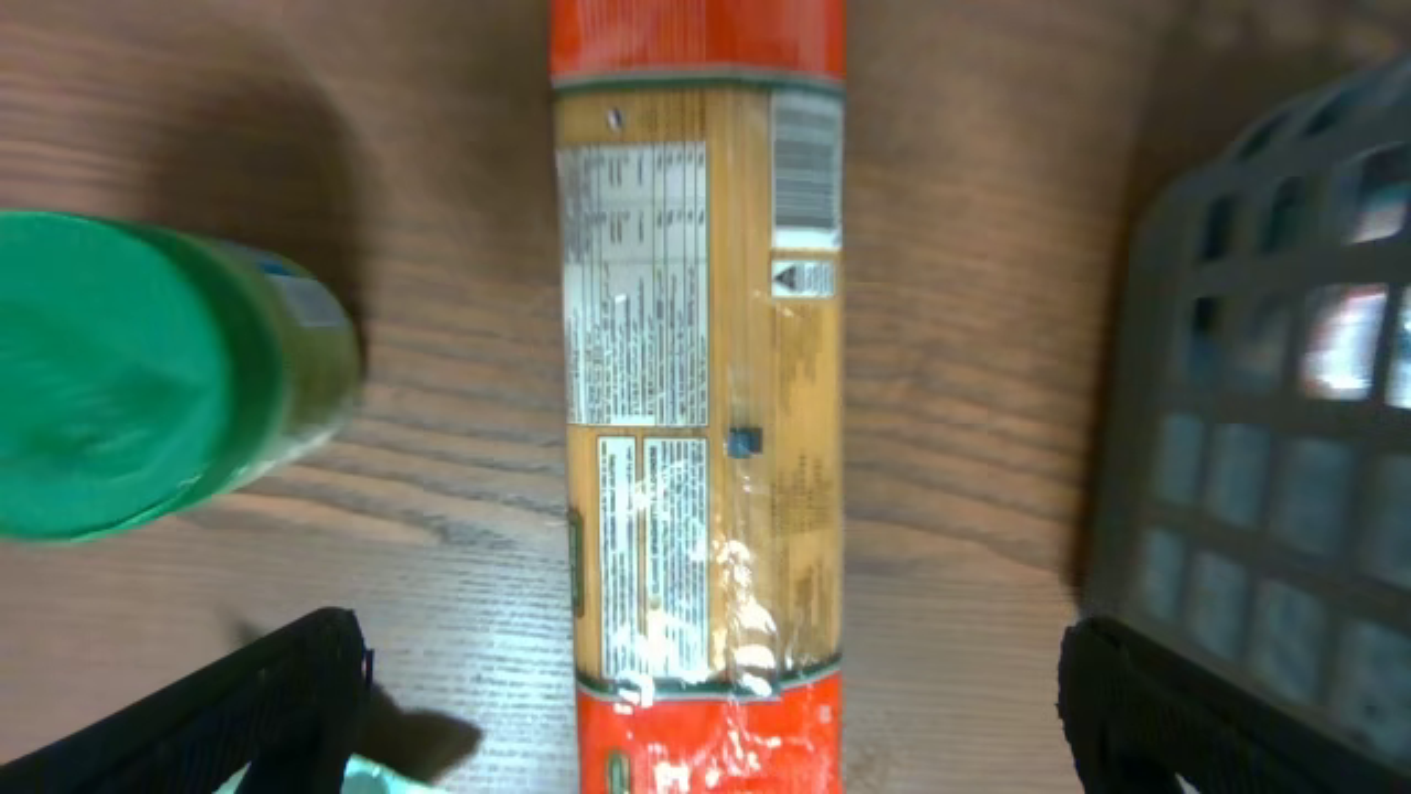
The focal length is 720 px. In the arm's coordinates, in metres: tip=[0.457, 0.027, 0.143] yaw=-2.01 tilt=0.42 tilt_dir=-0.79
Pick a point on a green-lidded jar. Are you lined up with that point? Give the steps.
Green-lidded jar: pixel (179, 342)
Going straight down, the gripper lands at: (644, 483)
Gap right in the picture ≈ -0.100 m
Gap up in the picture ≈ 0.040 m
Picture right, in the arm's axes = (cos(yaw), sin(yaw)) = (cos(-2.01), sin(-2.01)) = (-0.425, -0.905)
Picture up, in the arm's axes = (-sin(yaw), cos(yaw)) = (0.905, -0.425)
Move = gap right · picture right + gap up · picture up = -0.100 · (-0.425, -0.905) + 0.040 · (0.905, -0.425) = (0.079, 0.074) m
New position = tip + move = (0.457, 0.027) + (0.079, 0.074) = (0.536, 0.101) m
Distance to move = √(0.079² + 0.074²) = 0.108 m
Lined up (within 0.02 m)? 0.108 ≥ 0.02, so no
